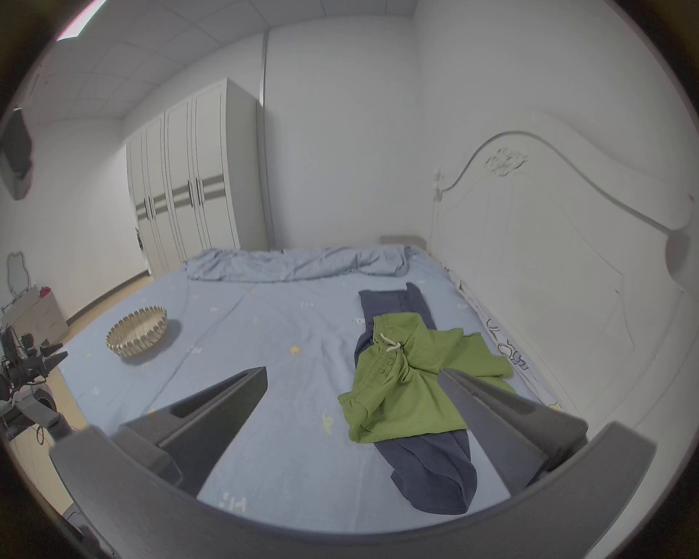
[request] Of pixel [313, 117] and pixel [426, 116], which has the smaller depth?
[reply] Pixel [426, 116]
[request] pixel [304, 250] further from lens than pixel [288, 166]
[reply] No
[request] Which one is farther, camera-wise: pixel [395, 423] or pixel [356, 166]?
[reply] Pixel [356, 166]
[request] How distant is pixel [206, 271] from pixel [395, 423]?
[reply] About 1250 mm
[request] What's the range from the camera to pixel [206, 271]?
[reply] About 1007 mm
[request] Can you measure pixel [313, 117] to pixel [304, 250]?
[reply] About 1349 mm
